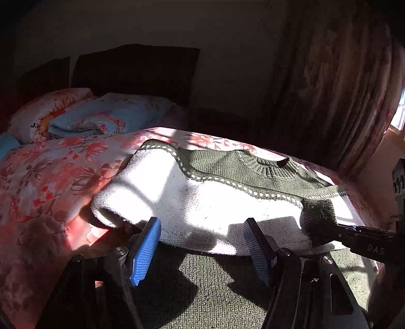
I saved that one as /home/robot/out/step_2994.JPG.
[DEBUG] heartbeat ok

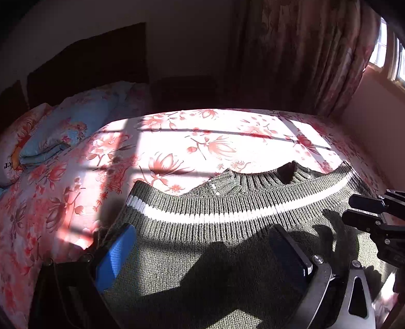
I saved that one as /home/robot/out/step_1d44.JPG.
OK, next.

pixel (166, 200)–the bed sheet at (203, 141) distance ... 14.5 centimetres
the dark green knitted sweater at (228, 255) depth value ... 12.3 centimetres
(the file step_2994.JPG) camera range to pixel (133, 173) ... 15.9 centimetres
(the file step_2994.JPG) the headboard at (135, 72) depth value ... 131.6 centimetres
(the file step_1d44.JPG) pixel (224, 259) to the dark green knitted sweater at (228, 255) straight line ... 0.6 centimetres
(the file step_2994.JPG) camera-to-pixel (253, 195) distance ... 19.6 centimetres
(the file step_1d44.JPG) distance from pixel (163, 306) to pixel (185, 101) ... 129.4 centimetres
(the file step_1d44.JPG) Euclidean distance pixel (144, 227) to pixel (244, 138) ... 23.3 centimetres
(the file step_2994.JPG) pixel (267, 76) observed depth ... 133.4 centimetres
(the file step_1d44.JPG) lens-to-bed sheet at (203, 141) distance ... 27.7 centimetres
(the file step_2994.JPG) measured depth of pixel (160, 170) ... 18.6 centimetres
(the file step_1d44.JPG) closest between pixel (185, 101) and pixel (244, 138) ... pixel (244, 138)
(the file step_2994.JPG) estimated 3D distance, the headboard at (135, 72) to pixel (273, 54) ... 139.2 centimetres
